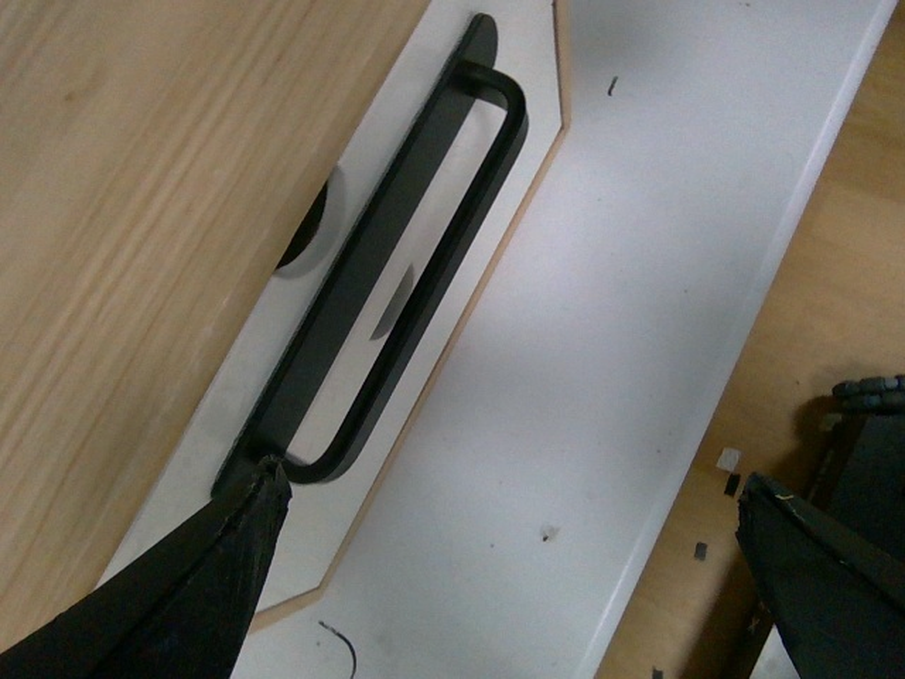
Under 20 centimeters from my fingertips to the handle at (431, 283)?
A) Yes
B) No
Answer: A) Yes
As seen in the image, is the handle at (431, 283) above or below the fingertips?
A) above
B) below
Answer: A) above
